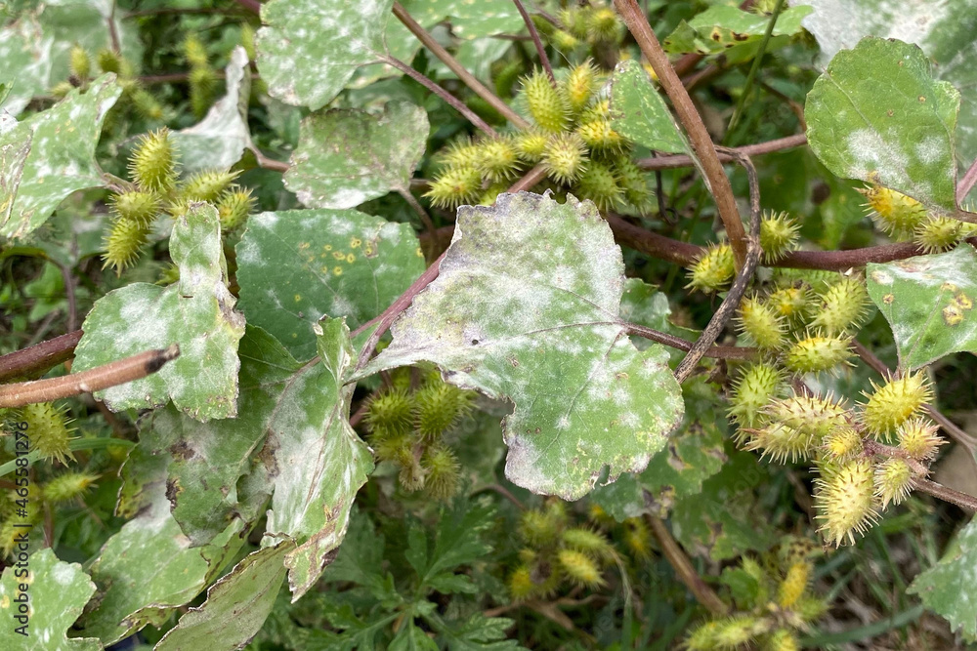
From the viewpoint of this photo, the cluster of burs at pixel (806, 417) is 263 millimeters away.
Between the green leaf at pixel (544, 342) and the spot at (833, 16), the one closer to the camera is the green leaf at pixel (544, 342).
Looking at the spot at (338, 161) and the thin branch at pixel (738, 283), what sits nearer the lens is the thin branch at pixel (738, 283).
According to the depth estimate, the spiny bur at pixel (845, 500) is 253 millimeters from the camera.
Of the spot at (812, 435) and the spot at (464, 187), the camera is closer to the spot at (812, 435).
